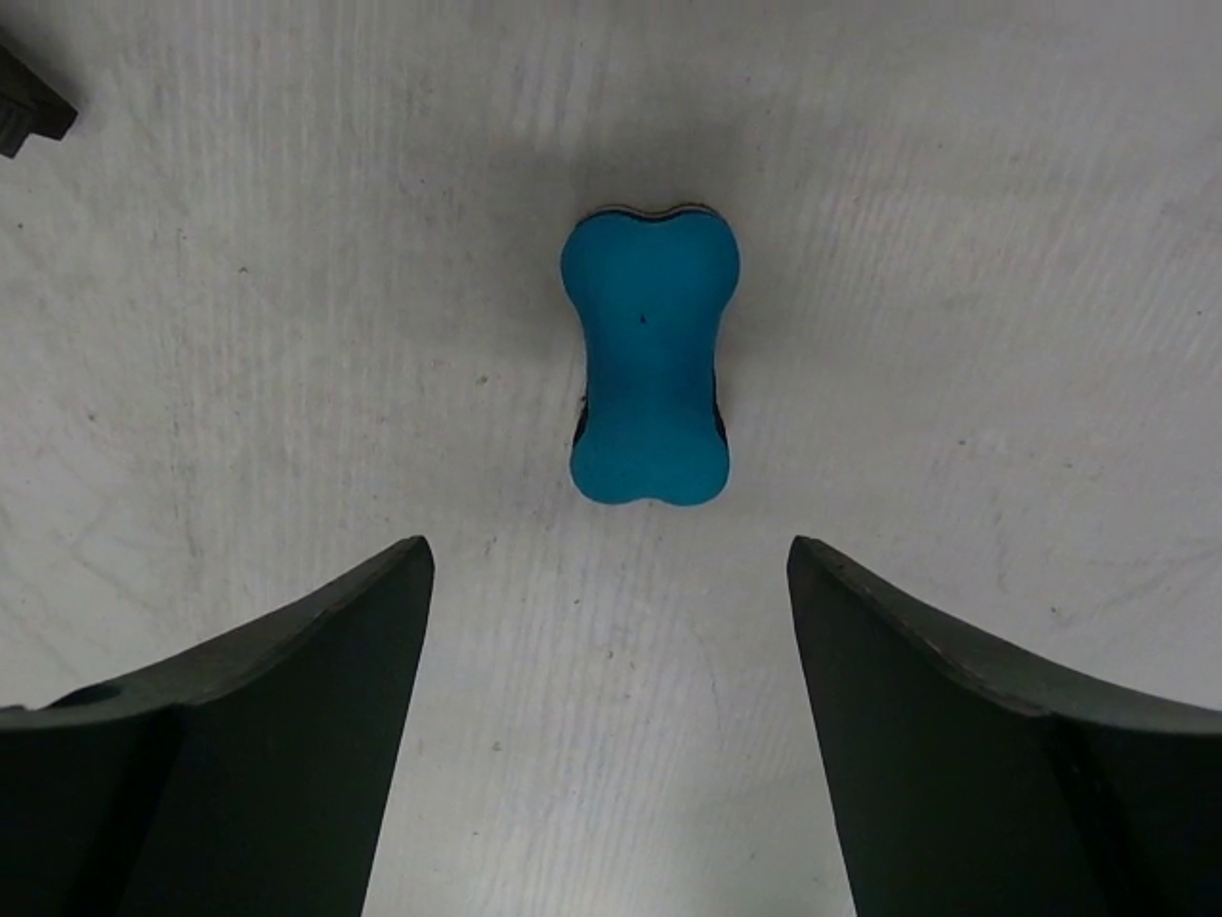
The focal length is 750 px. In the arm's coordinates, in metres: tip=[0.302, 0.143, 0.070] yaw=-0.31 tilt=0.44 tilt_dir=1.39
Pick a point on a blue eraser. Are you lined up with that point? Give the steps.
Blue eraser: at (648, 358)
Spot straight below the gripper: (618, 470)
Offset right in the picture ≈ 0.008 m
Offset up in the picture ≈ 0.029 m
Picture right, in the arm's axes = (cos(yaw), sin(yaw)) = (cos(-0.31), sin(-0.31)) = (0.952, -0.305)
Picture up, in the arm's axes = (-sin(yaw), cos(yaw)) = (0.305, 0.952)
Move = offset right × picture right + offset up × picture up = 0.008 × (0.952, -0.305) + 0.029 × (0.305, 0.952) = (0.016, 0.025) m
New position = tip + move = (0.302, 0.143) + (0.016, 0.025) = (0.318, 0.168) m
Distance to move = √(0.016² + 0.025²) = 0.030 m
Lined up (within 0.02 m)? 0.030 ≥ 0.02, so no
